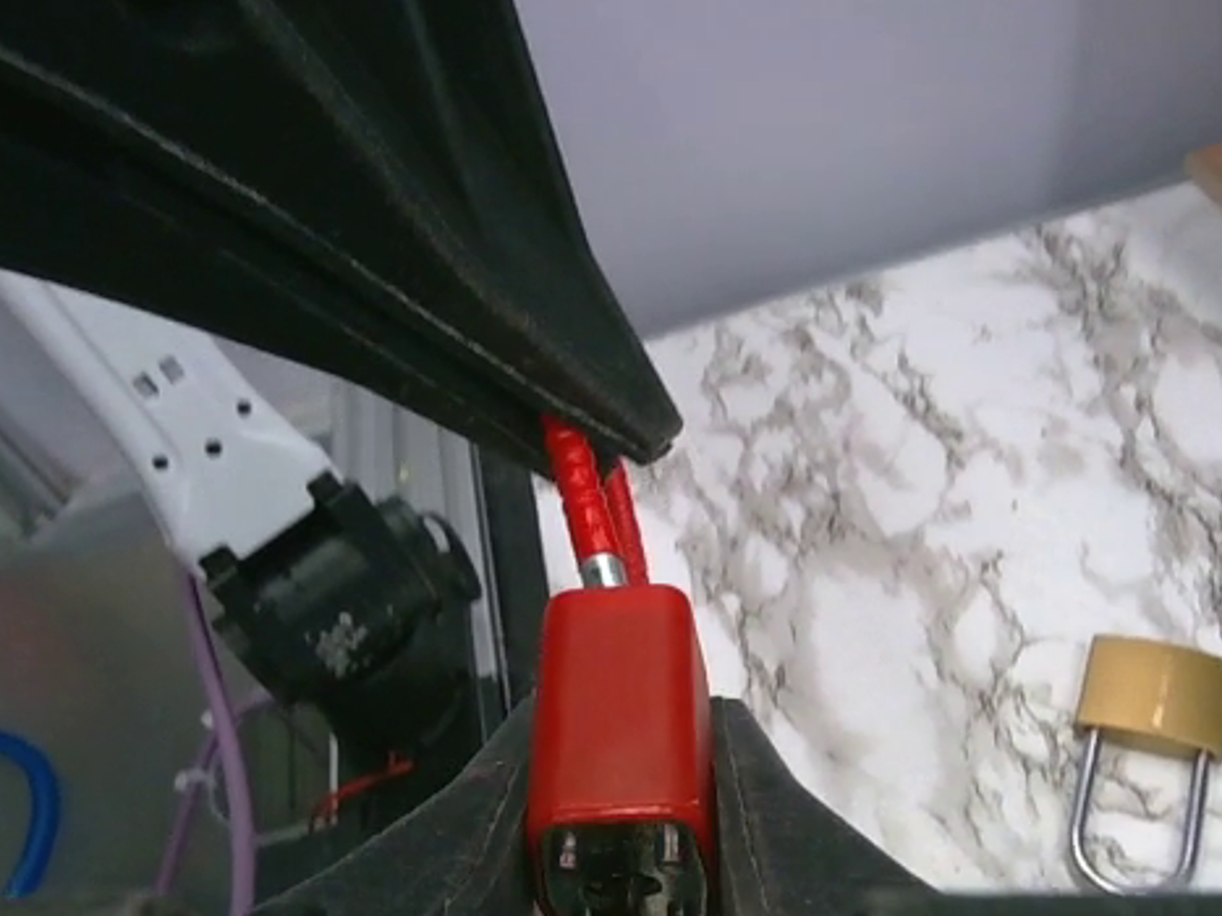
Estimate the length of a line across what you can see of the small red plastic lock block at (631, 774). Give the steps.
True size ≈ 1.8 cm
Endpoints: (532, 778), (713, 771)
Size in pixels = √((713 - 532)² + (778 - 771)²) = 181 px
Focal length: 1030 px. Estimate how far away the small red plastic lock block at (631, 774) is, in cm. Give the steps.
Distance from the camera = focal length × true size / size in pixels = 1030 × 1.8 / 181 = 10.2 cm
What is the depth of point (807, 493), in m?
0.55
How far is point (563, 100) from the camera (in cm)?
59.2
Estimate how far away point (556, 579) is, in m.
0.55
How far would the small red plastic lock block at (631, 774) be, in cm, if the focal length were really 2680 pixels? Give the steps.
Distance from the camera = focal length × true size / size in pixels = 2680 × 1.8 / 181 = 26.7 cm
